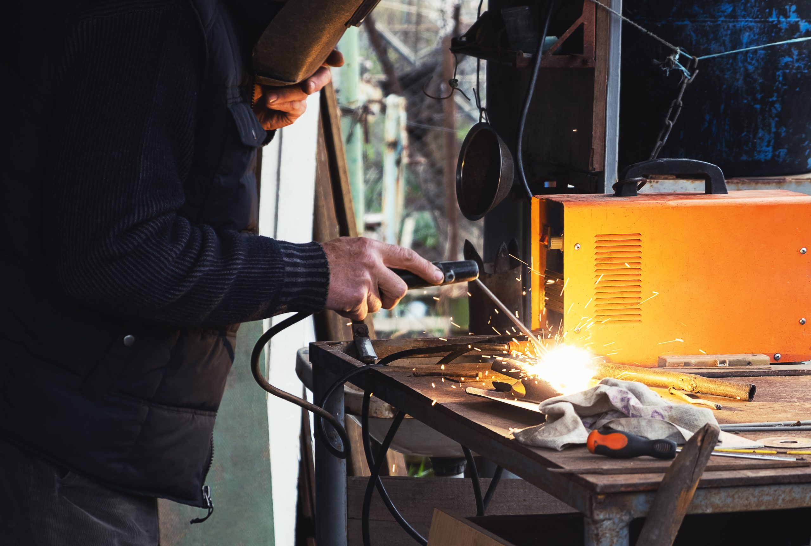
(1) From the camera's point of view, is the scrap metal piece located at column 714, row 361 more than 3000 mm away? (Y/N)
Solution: N
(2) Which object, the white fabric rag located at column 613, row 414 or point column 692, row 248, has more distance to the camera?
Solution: Point column 692, row 248.
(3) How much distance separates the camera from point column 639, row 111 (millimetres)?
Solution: The depth is 1748 mm.
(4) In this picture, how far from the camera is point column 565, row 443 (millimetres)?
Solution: The depth is 1126 mm.
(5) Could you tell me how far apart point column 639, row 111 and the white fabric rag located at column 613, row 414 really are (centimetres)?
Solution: Close to 67.8 cm.
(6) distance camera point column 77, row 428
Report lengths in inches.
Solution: Close to 49.9 in.
